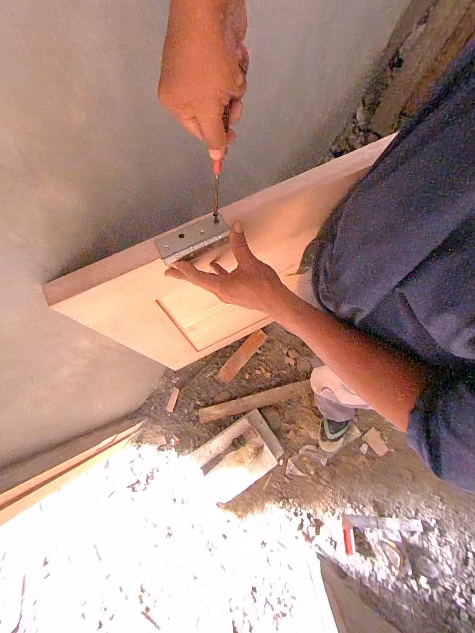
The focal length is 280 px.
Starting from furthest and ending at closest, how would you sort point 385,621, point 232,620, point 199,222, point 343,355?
point 232,620
point 385,621
point 199,222
point 343,355

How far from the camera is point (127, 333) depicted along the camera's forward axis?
57.1 cm

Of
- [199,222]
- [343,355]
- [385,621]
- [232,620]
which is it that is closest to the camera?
[343,355]

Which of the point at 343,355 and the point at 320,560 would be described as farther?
the point at 320,560

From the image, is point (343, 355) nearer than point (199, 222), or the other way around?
point (343, 355)

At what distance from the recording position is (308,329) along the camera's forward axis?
1.226ft

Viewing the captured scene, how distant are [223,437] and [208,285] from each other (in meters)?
0.792

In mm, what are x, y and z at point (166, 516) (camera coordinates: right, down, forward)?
(-274, 773, 1094)

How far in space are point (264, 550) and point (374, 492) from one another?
1.540 feet

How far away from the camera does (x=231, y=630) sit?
3.227 ft

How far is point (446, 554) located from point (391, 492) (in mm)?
237

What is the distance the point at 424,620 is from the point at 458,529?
31.1 cm

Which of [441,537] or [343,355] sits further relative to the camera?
[441,537]

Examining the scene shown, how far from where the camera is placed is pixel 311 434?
1.199 metres

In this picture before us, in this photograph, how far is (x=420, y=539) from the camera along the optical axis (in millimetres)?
1021

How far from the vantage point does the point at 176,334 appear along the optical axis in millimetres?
742

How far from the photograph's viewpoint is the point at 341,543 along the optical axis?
101.9cm

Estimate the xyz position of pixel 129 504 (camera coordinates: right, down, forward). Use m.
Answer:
(-0.403, 0.702, 1.056)

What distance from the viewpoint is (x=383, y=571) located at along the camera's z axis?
3.121 ft

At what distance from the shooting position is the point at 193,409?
1166mm

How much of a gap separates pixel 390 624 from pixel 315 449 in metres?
0.515

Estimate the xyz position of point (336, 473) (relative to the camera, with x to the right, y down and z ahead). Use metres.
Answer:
(0.392, 0.618, 1.116)

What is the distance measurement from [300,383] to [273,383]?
114 millimetres
